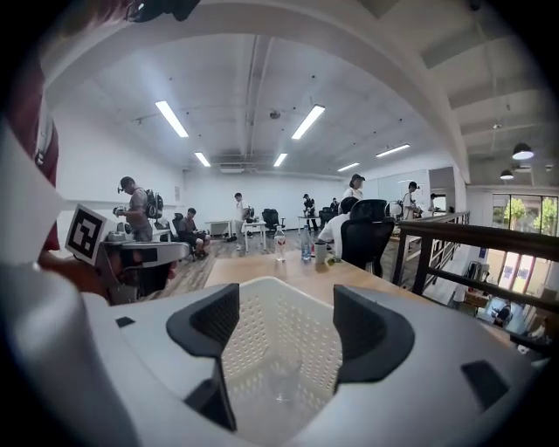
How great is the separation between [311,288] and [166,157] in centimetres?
569.9

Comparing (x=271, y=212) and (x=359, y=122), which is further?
(x=271, y=212)

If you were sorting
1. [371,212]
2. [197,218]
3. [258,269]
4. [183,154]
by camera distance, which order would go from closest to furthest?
1. [258,269]
2. [371,212]
3. [183,154]
4. [197,218]

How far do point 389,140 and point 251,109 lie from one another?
495.2cm

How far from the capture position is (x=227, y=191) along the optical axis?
5.43 meters

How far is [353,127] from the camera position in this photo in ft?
10.88

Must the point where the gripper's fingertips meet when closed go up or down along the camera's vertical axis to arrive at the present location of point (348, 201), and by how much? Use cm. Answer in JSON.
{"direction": "up", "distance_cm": 25.9}

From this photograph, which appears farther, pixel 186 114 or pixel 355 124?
pixel 355 124

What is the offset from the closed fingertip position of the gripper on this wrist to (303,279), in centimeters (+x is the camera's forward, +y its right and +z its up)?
(50.5, 10.9, -23.1)

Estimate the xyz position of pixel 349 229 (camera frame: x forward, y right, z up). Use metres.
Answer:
(0.919, 0.499, -0.055)

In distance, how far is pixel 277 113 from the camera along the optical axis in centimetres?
198.6

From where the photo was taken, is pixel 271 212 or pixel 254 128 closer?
pixel 254 128

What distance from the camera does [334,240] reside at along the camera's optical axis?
1.23m

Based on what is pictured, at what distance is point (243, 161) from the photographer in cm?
499.5

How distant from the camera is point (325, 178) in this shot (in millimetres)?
6471

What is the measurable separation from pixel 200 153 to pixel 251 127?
1.60 metres

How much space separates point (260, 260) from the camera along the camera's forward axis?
86.5cm

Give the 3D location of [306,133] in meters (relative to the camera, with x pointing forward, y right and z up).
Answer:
(3.840, 0.774, 2.924)

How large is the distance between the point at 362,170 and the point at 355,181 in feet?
14.48

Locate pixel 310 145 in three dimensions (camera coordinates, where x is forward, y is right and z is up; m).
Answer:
(4.672, 1.086, 2.983)

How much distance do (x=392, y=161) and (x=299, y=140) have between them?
3.68 metres

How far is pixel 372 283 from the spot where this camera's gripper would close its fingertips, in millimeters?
636

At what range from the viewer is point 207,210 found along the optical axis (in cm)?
524.6

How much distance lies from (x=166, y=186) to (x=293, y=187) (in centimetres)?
521.7

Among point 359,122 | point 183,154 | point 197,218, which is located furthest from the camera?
point 197,218

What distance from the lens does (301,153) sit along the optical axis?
5389mm

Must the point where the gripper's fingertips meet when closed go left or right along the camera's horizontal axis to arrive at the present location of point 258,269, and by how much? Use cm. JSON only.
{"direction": "left", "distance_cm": 13.6}
